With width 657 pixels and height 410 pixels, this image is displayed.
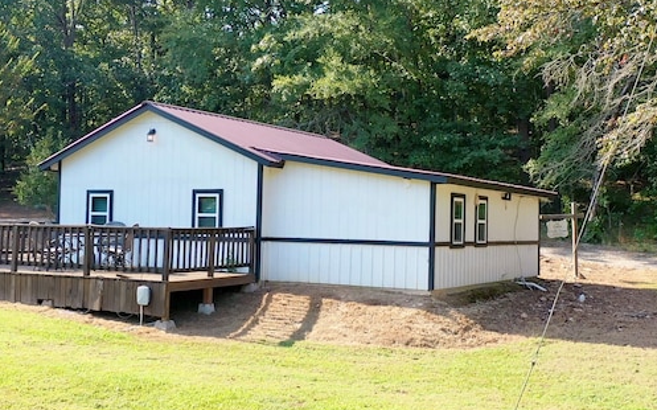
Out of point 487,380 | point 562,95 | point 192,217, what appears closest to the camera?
point 487,380

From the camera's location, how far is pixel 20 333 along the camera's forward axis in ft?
32.8

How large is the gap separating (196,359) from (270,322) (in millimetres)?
3001

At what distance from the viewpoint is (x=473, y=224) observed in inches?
574

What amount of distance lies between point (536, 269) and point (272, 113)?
51.5 feet

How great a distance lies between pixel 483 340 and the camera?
37.2 ft

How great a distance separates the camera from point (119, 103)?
38111mm

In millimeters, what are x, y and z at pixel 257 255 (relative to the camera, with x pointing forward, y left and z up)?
(14039, 1337, -953)

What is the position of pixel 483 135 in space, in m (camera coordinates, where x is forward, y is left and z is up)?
(28.50, -5.88, 2.64)

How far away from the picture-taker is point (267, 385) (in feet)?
25.1

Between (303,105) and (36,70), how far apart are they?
38.8ft

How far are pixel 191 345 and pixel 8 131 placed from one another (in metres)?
16.7

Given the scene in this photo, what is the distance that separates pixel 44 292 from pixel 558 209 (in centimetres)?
2126

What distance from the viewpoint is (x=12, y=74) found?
77.2 ft

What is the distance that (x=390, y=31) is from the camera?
2673 centimetres

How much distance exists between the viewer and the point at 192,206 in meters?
14.8

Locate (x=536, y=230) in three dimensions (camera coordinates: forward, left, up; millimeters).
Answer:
(18005, -4986, -619)

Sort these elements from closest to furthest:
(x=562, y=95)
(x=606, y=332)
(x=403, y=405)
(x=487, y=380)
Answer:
(x=403, y=405) → (x=487, y=380) → (x=606, y=332) → (x=562, y=95)

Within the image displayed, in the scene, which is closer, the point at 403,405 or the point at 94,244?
the point at 403,405

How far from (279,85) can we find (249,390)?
71.0 ft

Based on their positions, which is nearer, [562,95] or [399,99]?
[562,95]

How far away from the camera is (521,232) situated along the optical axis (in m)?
17.2

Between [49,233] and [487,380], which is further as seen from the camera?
[49,233]
